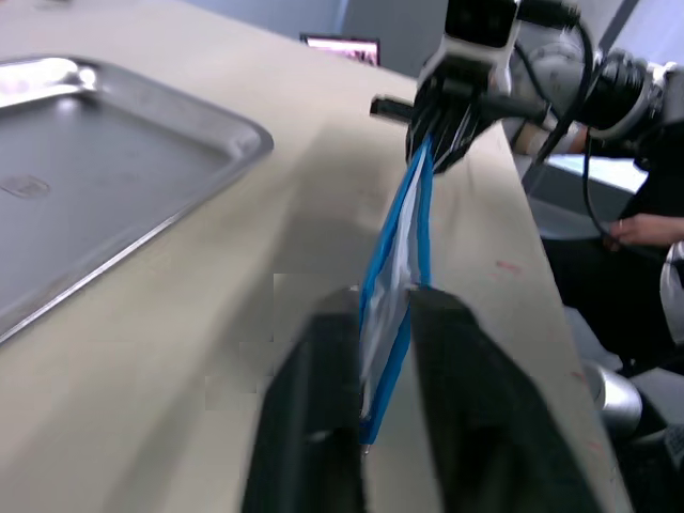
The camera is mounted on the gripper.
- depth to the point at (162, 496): 14 centimeters
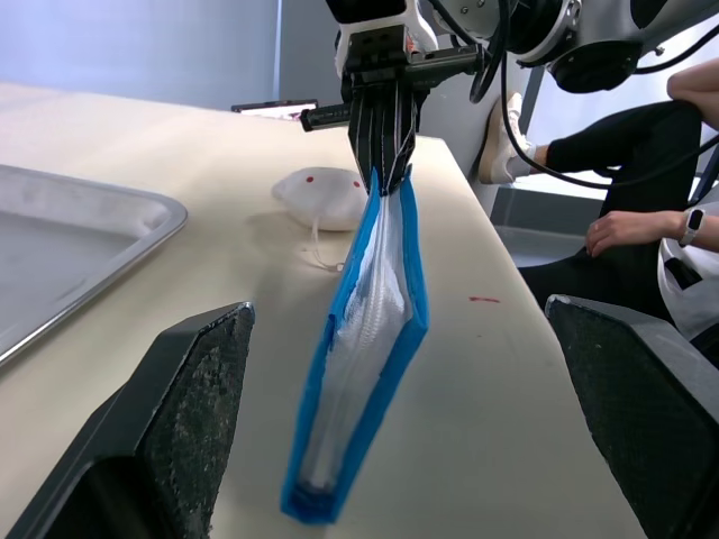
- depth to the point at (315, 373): 14 centimeters
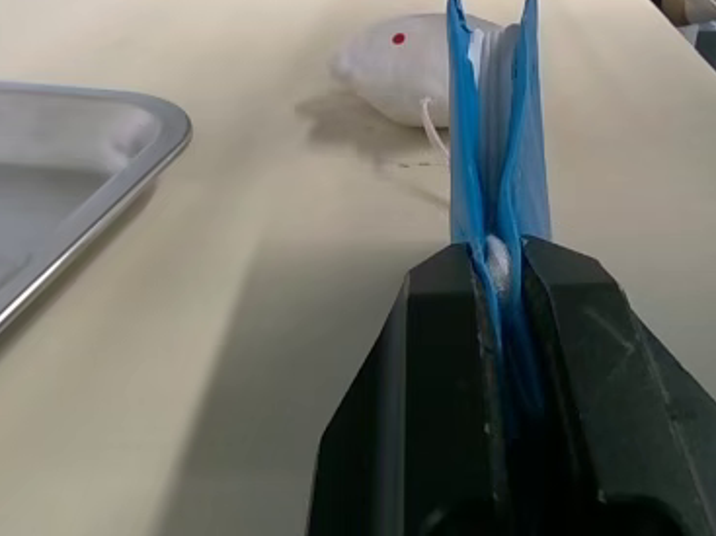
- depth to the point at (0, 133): 33 centimeters
